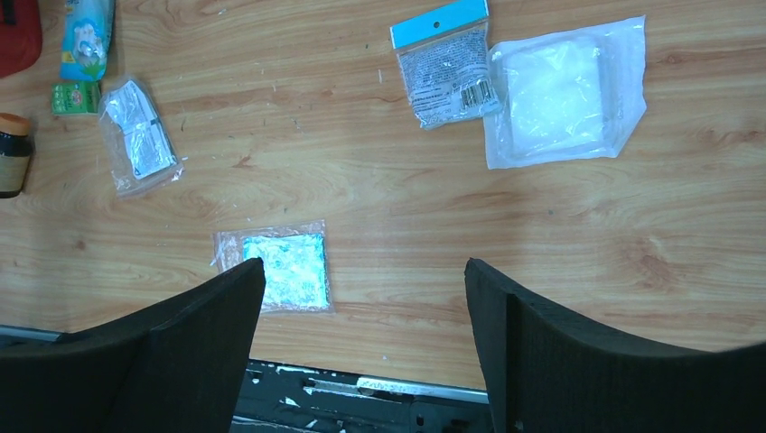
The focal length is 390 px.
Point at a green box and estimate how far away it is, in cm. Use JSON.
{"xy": [75, 95], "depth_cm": 42.4}
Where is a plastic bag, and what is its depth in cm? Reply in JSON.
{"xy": [567, 74], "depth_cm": 26.9}
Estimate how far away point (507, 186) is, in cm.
30.6
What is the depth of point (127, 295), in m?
0.452
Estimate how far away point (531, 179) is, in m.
0.300
